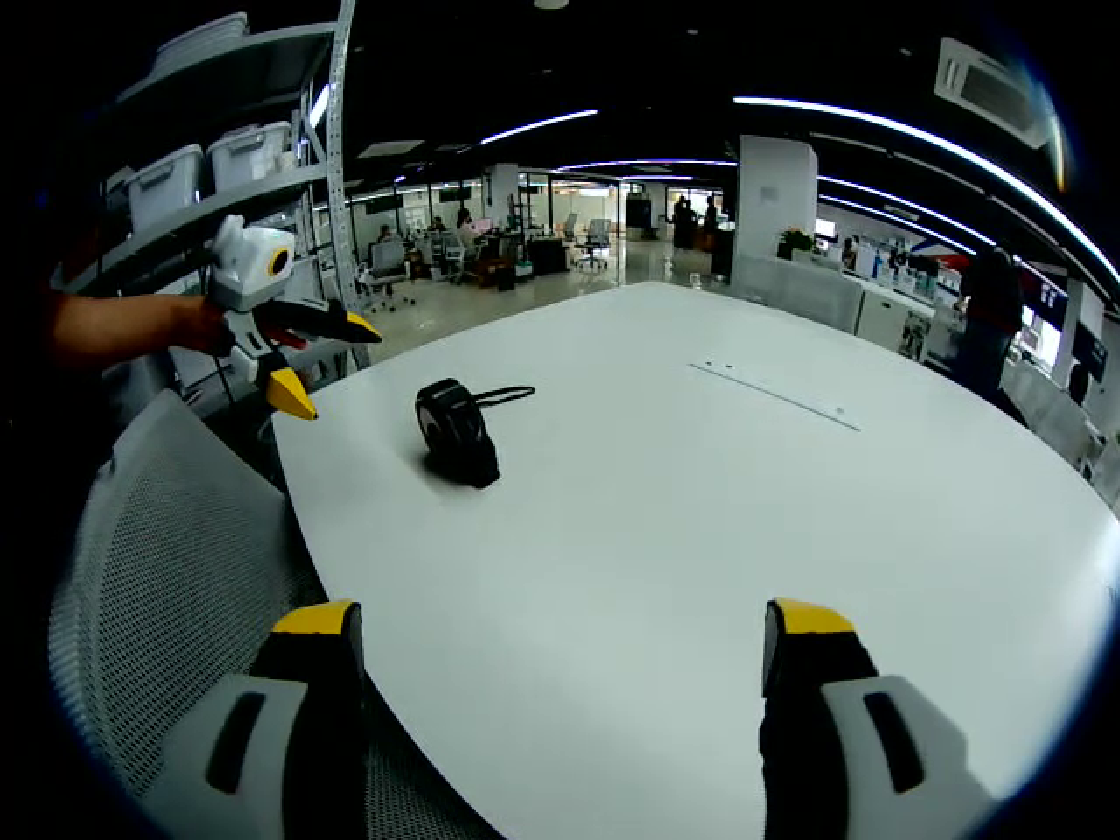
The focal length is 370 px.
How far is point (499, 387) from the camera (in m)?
0.514
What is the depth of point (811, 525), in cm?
28.0
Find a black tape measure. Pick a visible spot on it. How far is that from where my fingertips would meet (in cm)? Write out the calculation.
Where the fingertips would meet: at (577, 601), depth ≈ 12.5 cm
Black tape measure: at (452, 427), depth ≈ 32.5 cm
Ahead = object depth - fingertip depth = 32.5 - 12.5 = 20.0 cm
Right of the fingertips ≈ -10.7 cm
Down from the fingertips ≈ -6.6 cm
Straight-line distance = sqrt(ahead^2 + right^2 + down^2) = sqrt(20.0^2 + (-10.7)^2 + (-6.6)^2) = 23.6 cm
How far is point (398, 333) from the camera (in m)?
3.200
